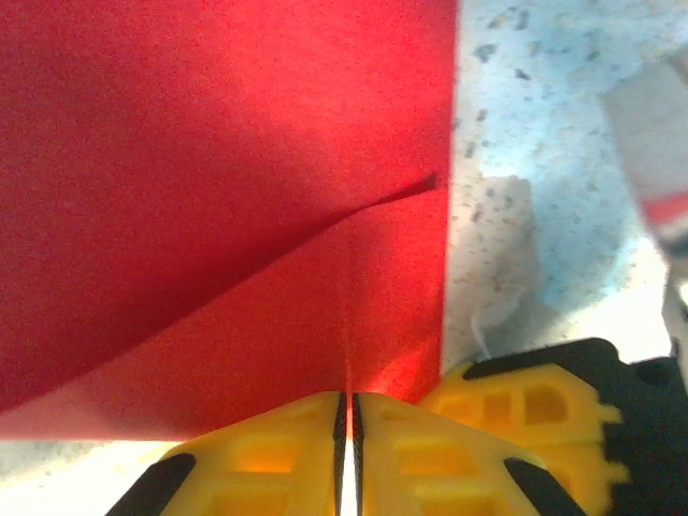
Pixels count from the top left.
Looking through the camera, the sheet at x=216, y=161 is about 62 mm away.
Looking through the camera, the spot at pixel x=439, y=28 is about 72 mm away.
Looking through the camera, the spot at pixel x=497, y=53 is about 80 mm away.
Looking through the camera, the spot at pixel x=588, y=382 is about 92 mm away.
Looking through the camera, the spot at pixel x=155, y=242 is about 63 mm away.
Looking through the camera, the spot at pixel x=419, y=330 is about 102 mm away.
